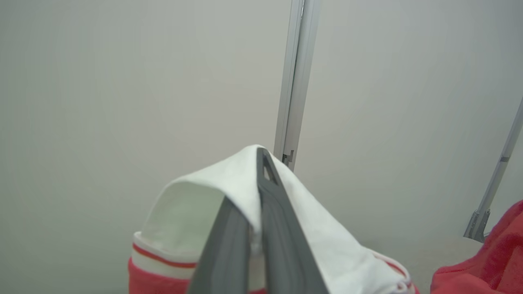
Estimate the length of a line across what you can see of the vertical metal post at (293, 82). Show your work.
Actual size ≈ 7.0 cm
Opposite edges: (281, 81), (308, 85)
Size in the image = √((308 - 281)² + (85 - 81)²) = 27 px
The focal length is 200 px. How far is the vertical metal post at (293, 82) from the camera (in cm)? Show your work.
Distance = focal length · actual size / size in the image = 200 · 7.0 / 27 = 51.9 cm
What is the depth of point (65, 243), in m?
0.436
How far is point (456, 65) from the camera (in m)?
0.602
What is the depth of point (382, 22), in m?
0.502
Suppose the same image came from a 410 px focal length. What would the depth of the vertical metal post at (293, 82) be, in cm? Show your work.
Distance = focal length · actual size / size in the image = 410 · 7.0 / 27 = 106.3 cm
